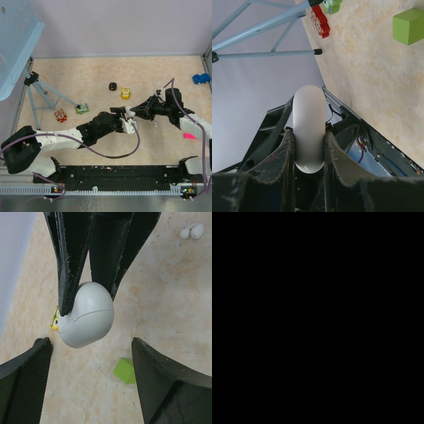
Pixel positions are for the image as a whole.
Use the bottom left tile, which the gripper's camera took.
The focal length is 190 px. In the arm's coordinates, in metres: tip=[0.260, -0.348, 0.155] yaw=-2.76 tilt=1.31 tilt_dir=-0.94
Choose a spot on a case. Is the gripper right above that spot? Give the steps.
Case: at (87, 318)
Going straight down, the gripper lands at: (91, 342)
Error right in the image ≈ 0.024 m (measured in the arm's xy plane; from this camera angle, the point appears left of the landing spot)
Error up in the image ≈ 0.006 m
Image right, in the arm's axes = (cos(yaw), sin(yaw)) = (cos(-2.76), sin(-2.76)) = (-0.928, -0.372)
Image up, in the arm's axes = (-sin(yaw), cos(yaw)) = (0.372, -0.928)
Move = error right · image right + error up · image up = 0.024 · (-0.928, -0.372) + 0.006 · (0.372, -0.928) = (-0.020, -0.014) m
Target = tip + move = (0.260, -0.348) + (-0.020, -0.014) = (0.240, -0.362) m
Distance to move = √((-0.020)² + (-0.014)²) = 0.024 m
Lined up (within 0.02 m)? 0.024 ≥ 0.02, so no
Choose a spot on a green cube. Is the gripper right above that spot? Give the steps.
Green cube: at (125, 370)
Going straight down, the gripper lands at: (91, 342)
Error right in the image ≈ -0.043 m (measured in the arm's xy plane; from this camera angle, the point appears right of the landing spot)
Error up in the image ≈ -0.012 m
Image right, in the arm's axes = (cos(yaw), sin(yaw)) = (cos(-2.76), sin(-2.76)) = (-0.928, -0.372)
Image up, in the arm's axes = (-sin(yaw), cos(yaw)) = (0.372, -0.928)
Move = error right · image right + error up · image up = -0.043 · (-0.928, -0.372) + (-0.012) · (0.372, -0.928) = (0.035, 0.027) m
Target = tip + move = (0.260, -0.348) + (0.035, 0.027) = (0.295, -0.321) m
Distance to move = √(0.035² + 0.027²) = 0.044 m
Lined up (within 0.02 m)? 0.044 ≥ 0.02, so no
